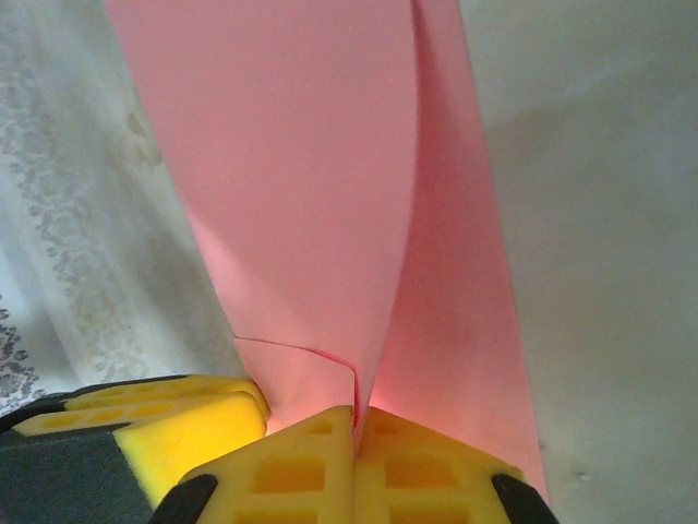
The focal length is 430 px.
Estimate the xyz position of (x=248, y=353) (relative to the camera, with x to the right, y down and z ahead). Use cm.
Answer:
(-3.4, 2.9, 14.3)

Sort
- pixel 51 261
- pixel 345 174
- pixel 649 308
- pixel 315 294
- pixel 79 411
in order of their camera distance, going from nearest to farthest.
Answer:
pixel 649 308
pixel 345 174
pixel 315 294
pixel 79 411
pixel 51 261

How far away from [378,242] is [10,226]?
0.522 metres

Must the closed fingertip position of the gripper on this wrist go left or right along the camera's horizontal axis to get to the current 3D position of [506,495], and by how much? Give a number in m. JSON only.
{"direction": "right", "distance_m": 0.021}

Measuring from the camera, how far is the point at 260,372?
141mm

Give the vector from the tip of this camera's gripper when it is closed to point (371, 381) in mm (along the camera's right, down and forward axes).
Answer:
(4, -9, 6)

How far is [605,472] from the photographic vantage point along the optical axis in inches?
2.55

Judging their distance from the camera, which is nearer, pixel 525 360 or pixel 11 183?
pixel 525 360

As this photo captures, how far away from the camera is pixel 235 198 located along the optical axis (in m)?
0.116

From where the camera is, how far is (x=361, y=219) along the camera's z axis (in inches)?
3.34

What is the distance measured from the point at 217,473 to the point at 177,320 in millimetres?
131

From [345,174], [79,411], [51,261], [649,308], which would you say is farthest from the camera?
[51,261]

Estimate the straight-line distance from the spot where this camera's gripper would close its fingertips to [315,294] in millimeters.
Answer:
32

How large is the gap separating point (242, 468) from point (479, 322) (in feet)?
0.146

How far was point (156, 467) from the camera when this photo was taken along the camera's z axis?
10.8 centimetres

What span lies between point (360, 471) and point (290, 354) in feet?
0.201

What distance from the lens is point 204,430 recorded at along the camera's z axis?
119mm

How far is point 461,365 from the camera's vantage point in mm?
78

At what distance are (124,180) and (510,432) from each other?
0.166 m

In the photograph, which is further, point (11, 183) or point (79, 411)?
point (11, 183)

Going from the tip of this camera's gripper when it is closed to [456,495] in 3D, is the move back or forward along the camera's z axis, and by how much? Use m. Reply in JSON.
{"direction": "back", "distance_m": 0.035}

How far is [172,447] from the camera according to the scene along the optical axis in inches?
4.40

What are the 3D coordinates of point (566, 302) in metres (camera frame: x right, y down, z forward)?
(0.031, 0.005, 0.060)

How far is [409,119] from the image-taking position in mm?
69

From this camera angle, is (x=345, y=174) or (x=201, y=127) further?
(x=201, y=127)

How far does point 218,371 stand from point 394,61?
0.139 m

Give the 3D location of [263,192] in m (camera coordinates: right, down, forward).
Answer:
(-0.021, -0.018, 0.106)
